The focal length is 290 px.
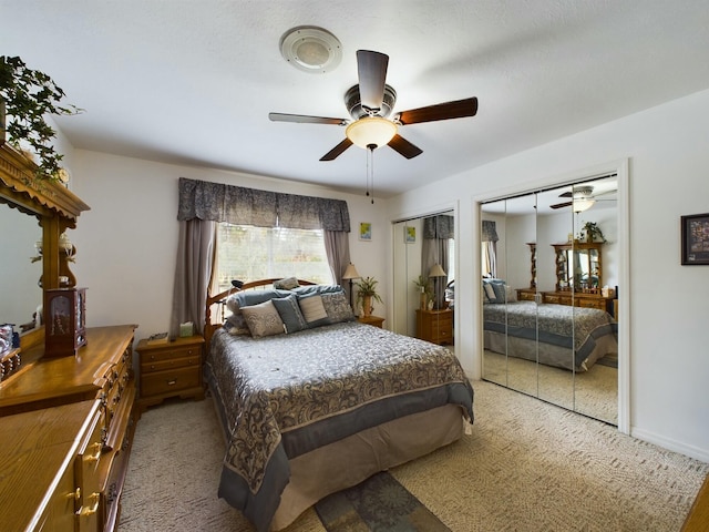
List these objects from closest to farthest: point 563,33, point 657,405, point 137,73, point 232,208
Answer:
1. point 563,33
2. point 137,73
3. point 657,405
4. point 232,208

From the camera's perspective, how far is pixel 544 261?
2920 millimetres

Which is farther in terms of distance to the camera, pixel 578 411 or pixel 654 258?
pixel 578 411

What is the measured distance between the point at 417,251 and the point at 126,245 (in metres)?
3.60

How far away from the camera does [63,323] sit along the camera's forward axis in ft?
5.31

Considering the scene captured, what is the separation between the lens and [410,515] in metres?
1.57

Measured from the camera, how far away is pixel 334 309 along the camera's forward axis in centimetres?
329

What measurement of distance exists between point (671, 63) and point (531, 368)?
2.71 m

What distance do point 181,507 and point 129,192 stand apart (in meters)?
2.86

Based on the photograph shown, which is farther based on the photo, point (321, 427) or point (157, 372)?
point (157, 372)

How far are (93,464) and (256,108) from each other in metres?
2.14

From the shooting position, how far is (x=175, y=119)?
88.0 inches

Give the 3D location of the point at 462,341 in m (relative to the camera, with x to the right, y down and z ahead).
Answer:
(1.32, 0.93, 3.52)

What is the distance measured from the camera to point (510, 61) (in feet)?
5.42

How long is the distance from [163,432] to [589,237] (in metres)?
4.01

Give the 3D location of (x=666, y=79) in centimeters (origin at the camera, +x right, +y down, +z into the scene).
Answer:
(195, -117, 180)

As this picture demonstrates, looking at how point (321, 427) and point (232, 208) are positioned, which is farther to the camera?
point (232, 208)

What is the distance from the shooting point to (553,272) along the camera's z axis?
113 inches

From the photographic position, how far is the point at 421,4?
4.26ft

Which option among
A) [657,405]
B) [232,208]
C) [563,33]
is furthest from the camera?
[232,208]

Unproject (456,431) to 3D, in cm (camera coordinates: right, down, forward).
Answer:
(77, 125, 217)

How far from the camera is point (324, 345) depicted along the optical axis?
8.05ft

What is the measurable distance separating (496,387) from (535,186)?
7.10ft
